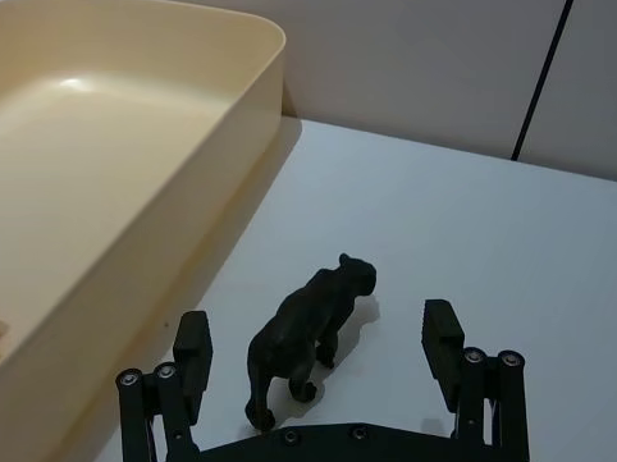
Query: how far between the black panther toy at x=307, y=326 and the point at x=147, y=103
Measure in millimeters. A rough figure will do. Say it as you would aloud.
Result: three hundred millimetres
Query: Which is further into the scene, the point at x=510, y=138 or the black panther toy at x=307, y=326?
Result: the point at x=510, y=138
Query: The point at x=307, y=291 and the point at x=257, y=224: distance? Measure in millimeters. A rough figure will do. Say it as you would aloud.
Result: one hundred thirteen millimetres
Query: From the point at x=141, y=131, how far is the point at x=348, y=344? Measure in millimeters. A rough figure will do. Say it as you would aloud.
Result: two hundred fifty-two millimetres
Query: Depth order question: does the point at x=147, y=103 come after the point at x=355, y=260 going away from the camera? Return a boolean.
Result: true
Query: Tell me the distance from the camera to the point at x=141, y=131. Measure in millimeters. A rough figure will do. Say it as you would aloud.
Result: four hundred eight millimetres
